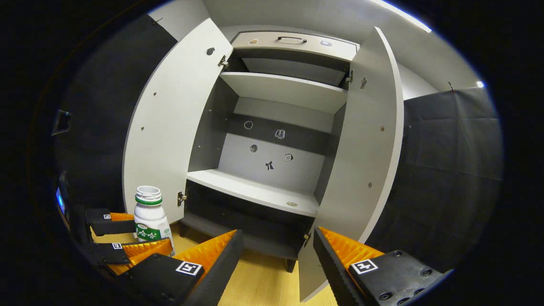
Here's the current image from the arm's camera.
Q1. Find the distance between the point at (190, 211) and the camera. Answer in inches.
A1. 20.5 inches.

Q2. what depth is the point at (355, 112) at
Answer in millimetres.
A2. 330 millimetres.

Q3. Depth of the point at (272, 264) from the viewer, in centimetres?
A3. 47.6 centimetres.

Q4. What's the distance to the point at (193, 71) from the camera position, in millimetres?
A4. 338 millimetres.

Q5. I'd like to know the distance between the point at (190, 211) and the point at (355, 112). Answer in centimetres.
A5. 69.6 centimetres.

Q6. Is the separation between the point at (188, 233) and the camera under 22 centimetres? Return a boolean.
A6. False

